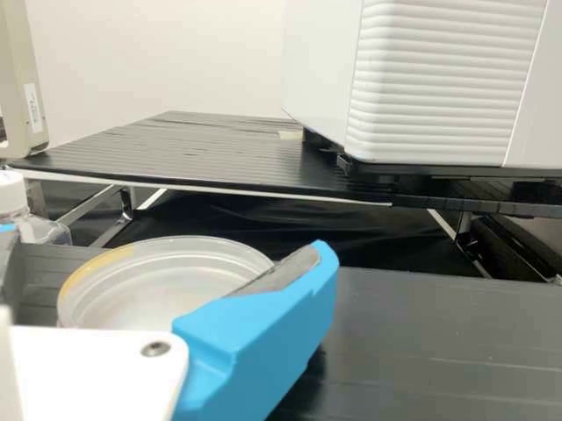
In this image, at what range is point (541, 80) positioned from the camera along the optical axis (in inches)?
12.00

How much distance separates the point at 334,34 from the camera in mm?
373

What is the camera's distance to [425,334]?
0.578ft

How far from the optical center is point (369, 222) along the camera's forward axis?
761 millimetres

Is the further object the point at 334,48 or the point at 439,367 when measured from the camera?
the point at 334,48

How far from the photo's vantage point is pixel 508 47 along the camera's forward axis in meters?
0.29

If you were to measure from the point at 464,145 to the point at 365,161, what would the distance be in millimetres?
80

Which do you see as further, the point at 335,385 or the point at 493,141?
the point at 493,141

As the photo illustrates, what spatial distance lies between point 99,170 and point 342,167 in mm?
240

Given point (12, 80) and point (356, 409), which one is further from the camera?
point (12, 80)

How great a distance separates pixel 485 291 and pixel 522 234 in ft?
1.23

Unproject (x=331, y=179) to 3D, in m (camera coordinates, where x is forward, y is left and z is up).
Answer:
(0.419, -0.054, 0.032)

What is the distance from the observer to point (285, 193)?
0.39 m

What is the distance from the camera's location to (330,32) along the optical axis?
1.260 feet

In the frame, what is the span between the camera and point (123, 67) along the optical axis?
37.87 inches

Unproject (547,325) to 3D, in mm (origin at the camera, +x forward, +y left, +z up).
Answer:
(187, -126, -55)

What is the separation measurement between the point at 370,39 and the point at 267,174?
17.5 centimetres

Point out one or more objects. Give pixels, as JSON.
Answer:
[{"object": "petri dish", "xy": [149, 295]}]
